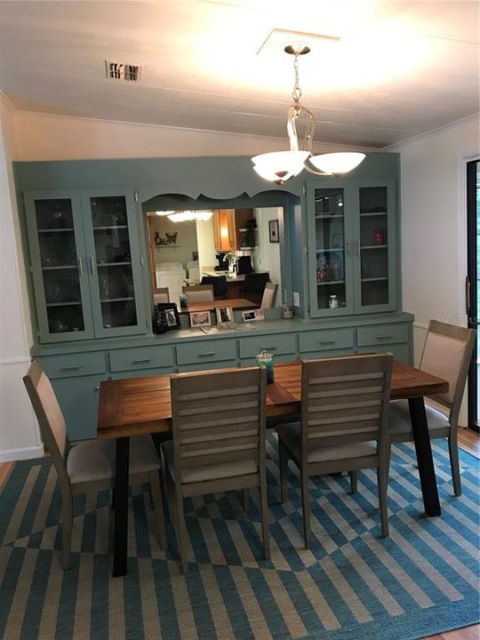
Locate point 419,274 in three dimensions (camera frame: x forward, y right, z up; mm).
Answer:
(4176, 1517, 388)

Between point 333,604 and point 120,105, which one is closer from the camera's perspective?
point 333,604

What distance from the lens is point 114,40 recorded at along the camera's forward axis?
237cm

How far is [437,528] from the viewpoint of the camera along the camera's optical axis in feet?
8.33

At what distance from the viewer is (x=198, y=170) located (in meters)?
3.94

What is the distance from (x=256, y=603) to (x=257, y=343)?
2221mm

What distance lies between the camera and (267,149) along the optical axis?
4.39m

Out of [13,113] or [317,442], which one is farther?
[13,113]

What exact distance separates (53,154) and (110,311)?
136cm

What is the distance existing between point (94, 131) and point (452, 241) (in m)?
2.98

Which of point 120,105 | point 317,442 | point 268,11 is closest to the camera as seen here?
point 268,11

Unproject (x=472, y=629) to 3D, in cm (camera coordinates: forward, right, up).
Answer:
(192, 91, -121)

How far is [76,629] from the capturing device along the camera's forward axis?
2.01m

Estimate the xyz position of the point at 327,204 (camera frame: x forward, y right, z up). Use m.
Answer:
(4.23, 0.75, 0.99)

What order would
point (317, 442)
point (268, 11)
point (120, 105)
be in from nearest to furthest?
point (268, 11)
point (317, 442)
point (120, 105)

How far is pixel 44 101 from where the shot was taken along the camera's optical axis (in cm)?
356

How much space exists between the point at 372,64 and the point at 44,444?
10.9ft

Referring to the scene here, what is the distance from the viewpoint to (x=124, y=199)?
3.85 m

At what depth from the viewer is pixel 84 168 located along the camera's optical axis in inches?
148

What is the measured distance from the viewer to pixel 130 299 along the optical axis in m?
4.01

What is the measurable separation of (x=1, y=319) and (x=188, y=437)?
2039 mm

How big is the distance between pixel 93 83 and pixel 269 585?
9.85ft

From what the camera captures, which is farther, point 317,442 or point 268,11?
point 317,442
